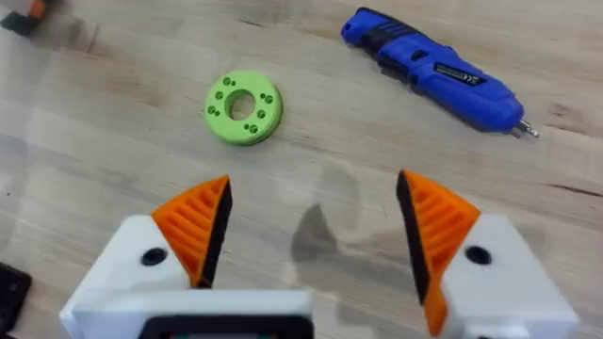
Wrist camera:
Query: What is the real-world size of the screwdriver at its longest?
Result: 9.3 in
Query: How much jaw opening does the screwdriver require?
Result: 2.0 in
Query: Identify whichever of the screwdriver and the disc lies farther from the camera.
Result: The disc
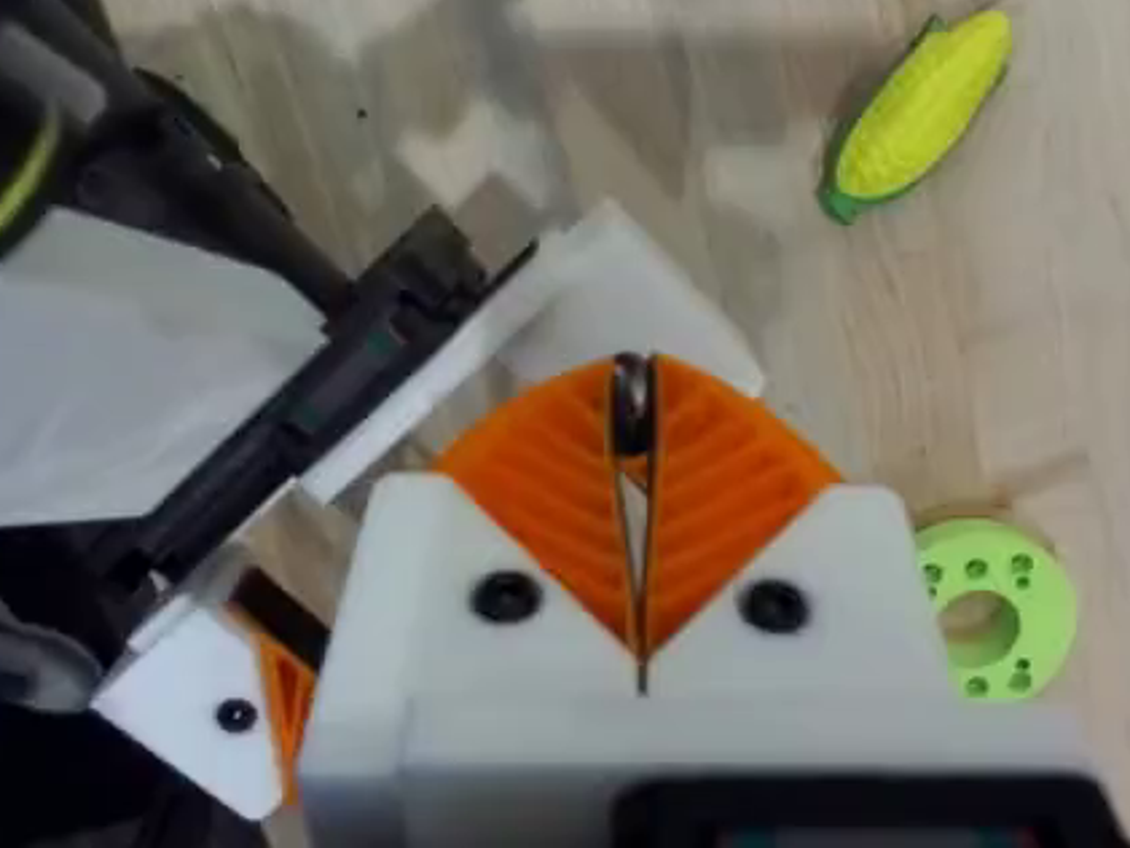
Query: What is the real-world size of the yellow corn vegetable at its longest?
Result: 3.7 in
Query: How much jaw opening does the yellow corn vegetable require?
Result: 1.4 in
